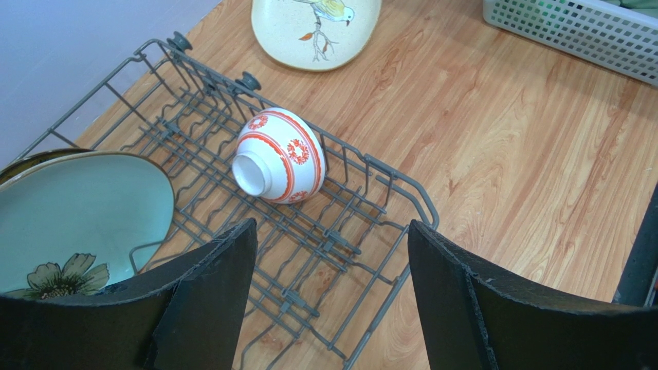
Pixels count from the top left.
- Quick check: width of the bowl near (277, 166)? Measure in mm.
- About 97mm.
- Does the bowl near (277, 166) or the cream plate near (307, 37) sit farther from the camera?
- The cream plate.
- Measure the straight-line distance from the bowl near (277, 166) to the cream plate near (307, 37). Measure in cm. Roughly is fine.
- About 27cm.
